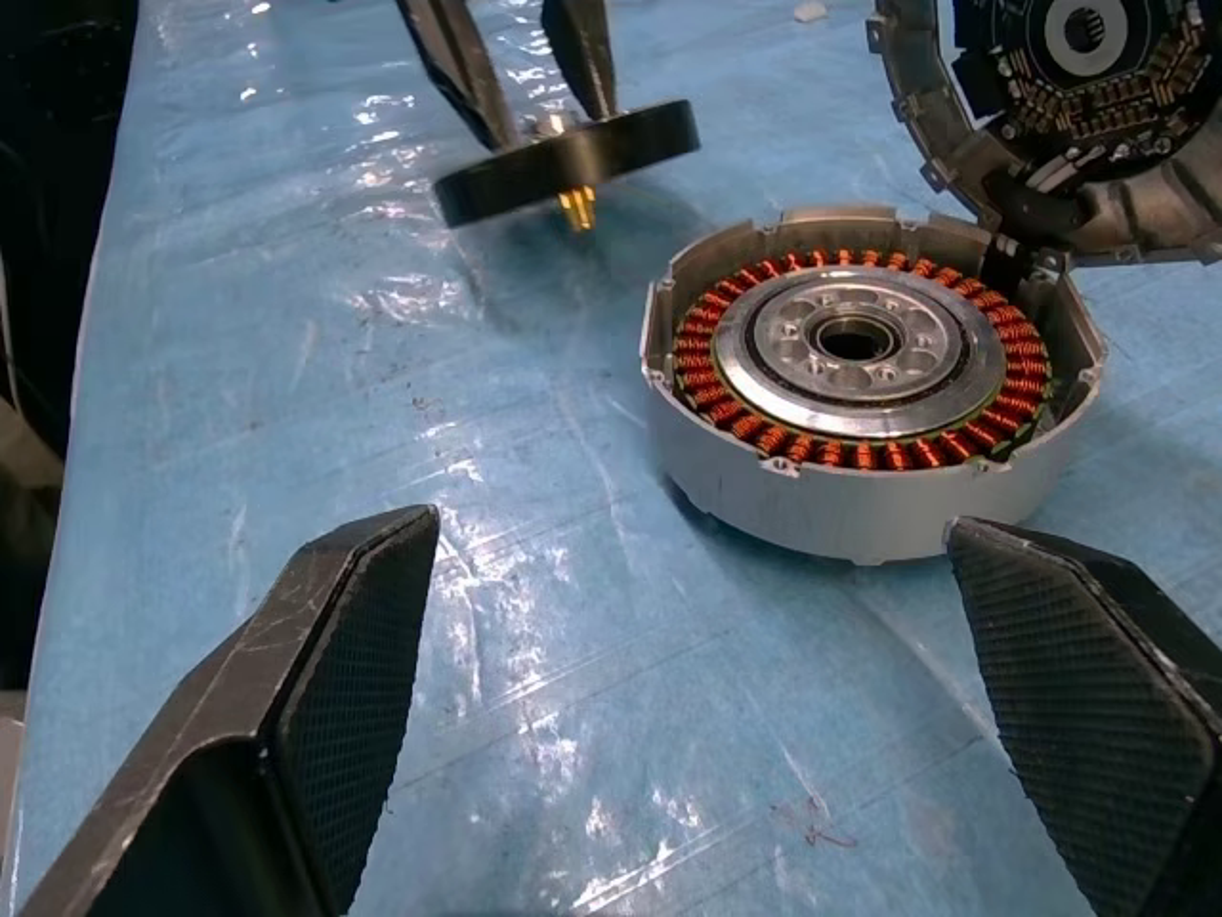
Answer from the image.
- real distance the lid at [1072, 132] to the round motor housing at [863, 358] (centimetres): 5.8
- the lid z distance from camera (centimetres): 14.6
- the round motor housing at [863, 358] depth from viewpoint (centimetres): 17.1
